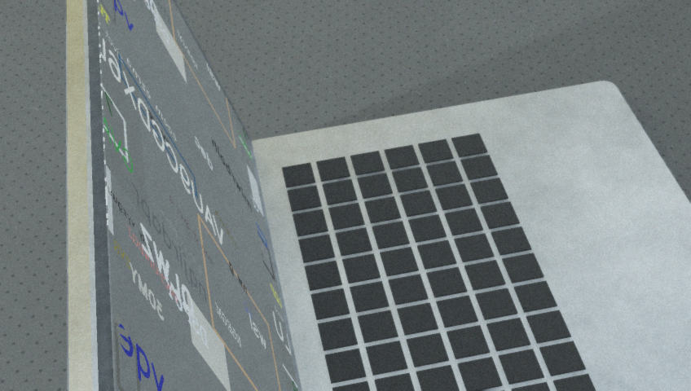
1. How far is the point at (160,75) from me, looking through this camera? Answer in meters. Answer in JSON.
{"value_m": 0.441}
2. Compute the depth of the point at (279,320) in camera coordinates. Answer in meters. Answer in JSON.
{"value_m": 0.489}
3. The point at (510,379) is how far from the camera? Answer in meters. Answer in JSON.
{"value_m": 0.477}
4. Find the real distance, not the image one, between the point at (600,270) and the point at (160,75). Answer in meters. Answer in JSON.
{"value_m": 0.230}
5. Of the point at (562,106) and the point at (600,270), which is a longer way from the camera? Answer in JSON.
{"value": "point at (562,106)"}
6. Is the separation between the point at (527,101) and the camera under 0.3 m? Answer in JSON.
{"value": false}
